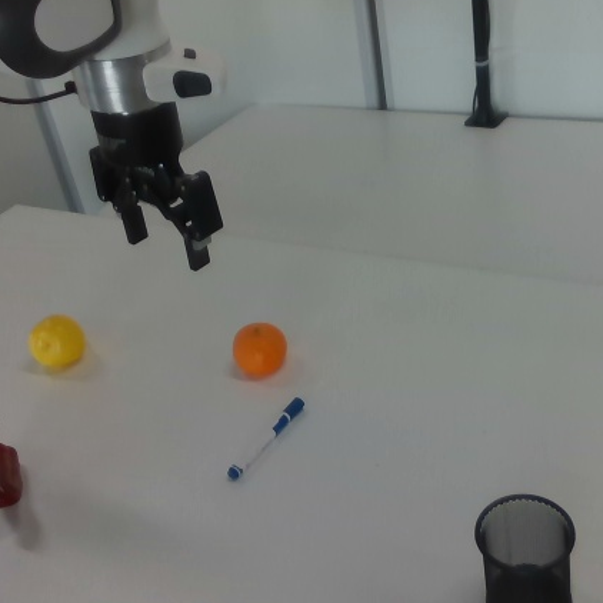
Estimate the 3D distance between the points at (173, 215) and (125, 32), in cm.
17.5
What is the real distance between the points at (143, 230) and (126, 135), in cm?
15.7
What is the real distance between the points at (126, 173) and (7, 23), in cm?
22.9
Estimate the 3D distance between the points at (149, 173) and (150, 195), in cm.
2.0
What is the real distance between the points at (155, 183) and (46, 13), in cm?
21.1
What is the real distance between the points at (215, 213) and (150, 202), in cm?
7.0
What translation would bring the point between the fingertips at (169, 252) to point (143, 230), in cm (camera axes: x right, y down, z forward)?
-3.2, -2.3, 2.2
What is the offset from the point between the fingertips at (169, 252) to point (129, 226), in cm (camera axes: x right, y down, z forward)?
-4.2, -2.7, 0.5
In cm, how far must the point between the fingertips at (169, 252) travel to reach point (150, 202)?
6.7
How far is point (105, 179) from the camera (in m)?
0.863
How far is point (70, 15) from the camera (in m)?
0.644
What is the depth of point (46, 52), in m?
0.640
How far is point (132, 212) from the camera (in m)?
0.883
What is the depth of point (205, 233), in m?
0.808
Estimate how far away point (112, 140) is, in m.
0.773
